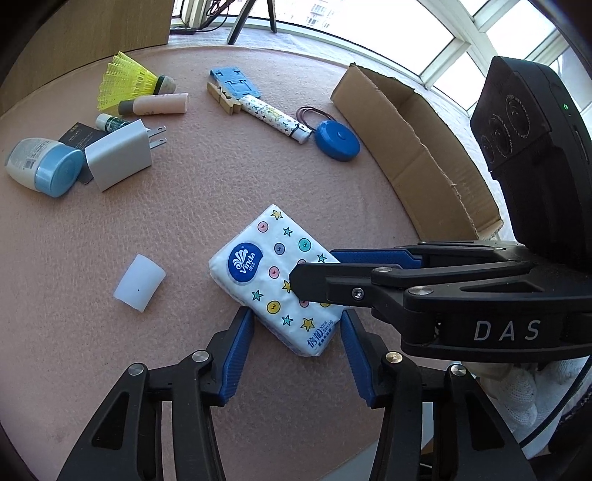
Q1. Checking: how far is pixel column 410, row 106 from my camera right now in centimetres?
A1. about 29.9 centimeters

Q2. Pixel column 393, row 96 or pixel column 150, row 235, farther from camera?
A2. pixel column 393, row 96

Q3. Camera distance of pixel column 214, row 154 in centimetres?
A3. about 16.2 centimeters

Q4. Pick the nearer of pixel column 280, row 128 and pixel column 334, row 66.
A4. pixel column 280, row 128

